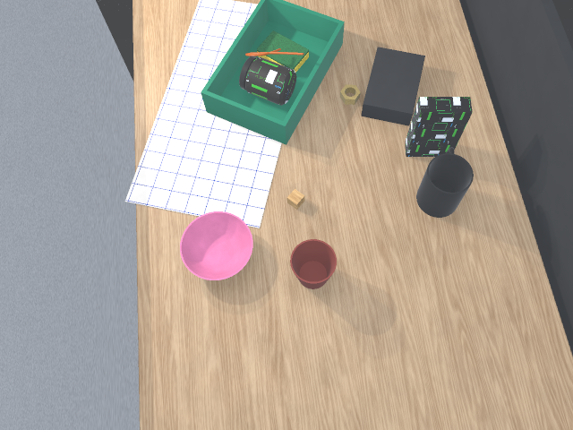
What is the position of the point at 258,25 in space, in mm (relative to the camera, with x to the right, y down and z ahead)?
(-66, -442, 1309)

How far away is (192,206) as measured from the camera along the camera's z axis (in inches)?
46.08

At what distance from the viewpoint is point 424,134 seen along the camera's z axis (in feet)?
3.668

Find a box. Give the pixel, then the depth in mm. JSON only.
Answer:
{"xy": [393, 86], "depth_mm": 1214}

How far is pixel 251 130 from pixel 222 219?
23.0 cm

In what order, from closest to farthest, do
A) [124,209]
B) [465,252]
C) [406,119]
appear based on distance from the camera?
[465,252], [406,119], [124,209]

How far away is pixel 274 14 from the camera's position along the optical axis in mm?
1327

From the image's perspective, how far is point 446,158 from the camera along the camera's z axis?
1085 millimetres

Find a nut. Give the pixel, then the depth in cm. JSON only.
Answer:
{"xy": [350, 90], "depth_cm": 126.1}

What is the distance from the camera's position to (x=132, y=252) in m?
1.876

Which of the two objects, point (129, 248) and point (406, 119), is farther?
point (129, 248)

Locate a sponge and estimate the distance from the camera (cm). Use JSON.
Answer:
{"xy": [285, 45], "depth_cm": 129.0}

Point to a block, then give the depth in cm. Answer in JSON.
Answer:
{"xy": [295, 199], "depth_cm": 114.3}

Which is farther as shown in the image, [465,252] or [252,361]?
[465,252]

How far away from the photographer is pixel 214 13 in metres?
1.372

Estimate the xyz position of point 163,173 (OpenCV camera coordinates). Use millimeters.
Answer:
(-264, -89, 1204)

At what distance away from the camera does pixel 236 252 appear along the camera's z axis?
1125mm

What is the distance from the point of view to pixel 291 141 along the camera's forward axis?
1.226m

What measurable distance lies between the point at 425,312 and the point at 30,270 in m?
0.773

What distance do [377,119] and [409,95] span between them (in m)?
0.086

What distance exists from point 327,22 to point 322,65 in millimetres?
112
